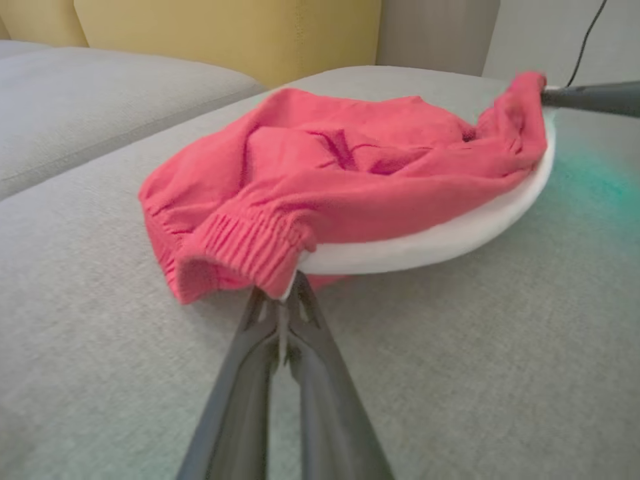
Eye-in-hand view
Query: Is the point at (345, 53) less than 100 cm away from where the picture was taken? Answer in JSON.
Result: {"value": true}
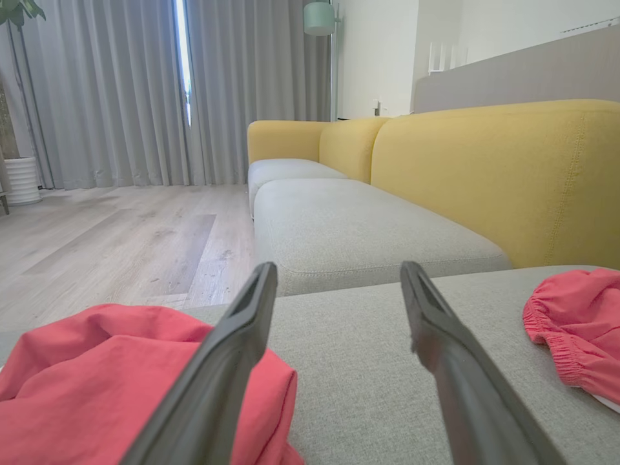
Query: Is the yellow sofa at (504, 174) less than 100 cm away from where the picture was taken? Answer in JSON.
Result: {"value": true}
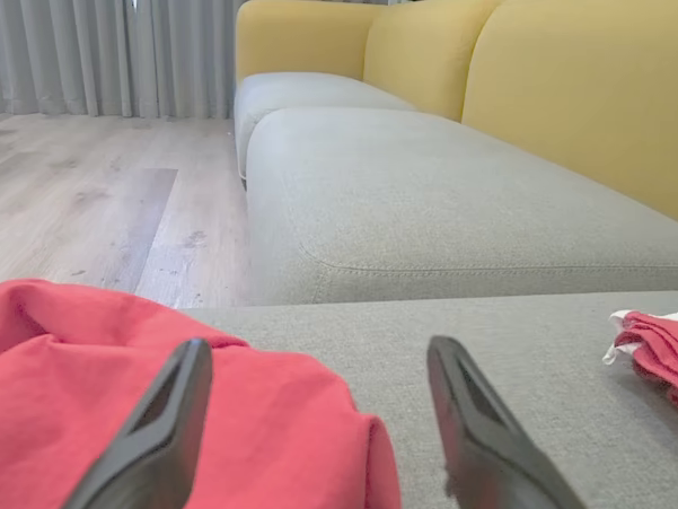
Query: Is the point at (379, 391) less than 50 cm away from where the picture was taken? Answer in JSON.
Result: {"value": true}
